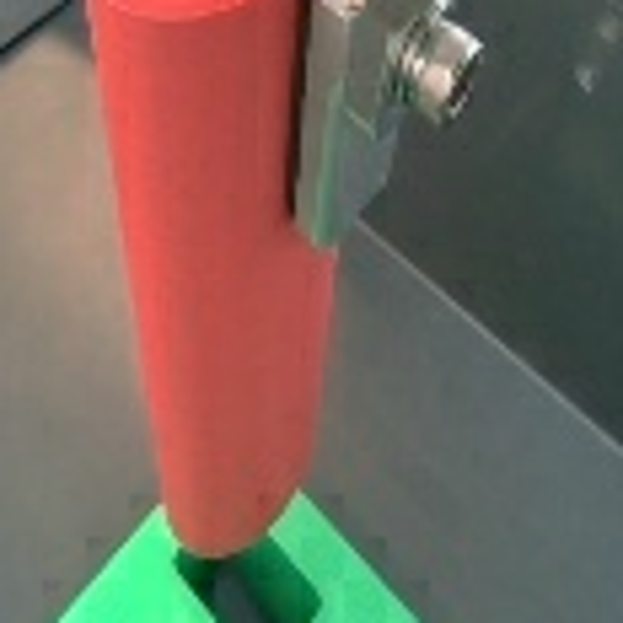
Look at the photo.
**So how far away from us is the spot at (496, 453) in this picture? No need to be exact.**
Estimated at 44cm.

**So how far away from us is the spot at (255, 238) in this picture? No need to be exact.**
Estimated at 13cm.

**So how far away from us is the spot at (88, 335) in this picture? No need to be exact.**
Estimated at 44cm.

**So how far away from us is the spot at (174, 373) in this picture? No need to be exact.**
Estimated at 16cm.

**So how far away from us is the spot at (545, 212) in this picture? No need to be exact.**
Estimated at 43cm.

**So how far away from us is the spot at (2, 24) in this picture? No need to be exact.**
Estimated at 54cm.

